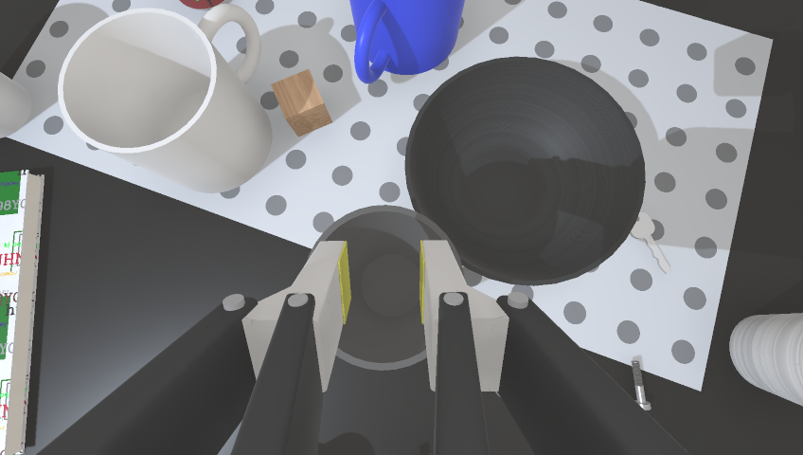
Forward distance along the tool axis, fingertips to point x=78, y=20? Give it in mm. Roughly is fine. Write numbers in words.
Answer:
two hundred thirty-eight millimetres
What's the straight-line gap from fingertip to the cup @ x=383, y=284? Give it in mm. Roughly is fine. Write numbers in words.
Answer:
one hundred thirty-three millimetres
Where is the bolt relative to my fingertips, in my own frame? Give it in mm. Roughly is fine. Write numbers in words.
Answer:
right by one hundred sixty-nine millimetres; down by one hundred thirty-one millimetres; forward by sixty-six millimetres
